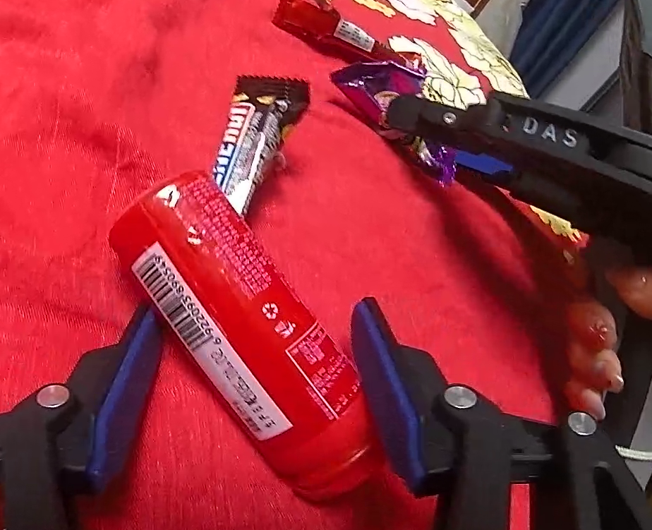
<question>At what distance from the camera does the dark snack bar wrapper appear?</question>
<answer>143 millimetres</answer>
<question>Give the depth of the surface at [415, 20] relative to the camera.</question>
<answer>344 millimetres</answer>
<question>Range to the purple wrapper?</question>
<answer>213 millimetres</answer>
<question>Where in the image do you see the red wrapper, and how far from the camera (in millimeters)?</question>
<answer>[326, 26], 234 millimetres</answer>
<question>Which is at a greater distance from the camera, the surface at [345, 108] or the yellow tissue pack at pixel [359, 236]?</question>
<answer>Yellow tissue pack not visible</answer>
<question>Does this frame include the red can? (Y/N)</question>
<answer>Y</answer>
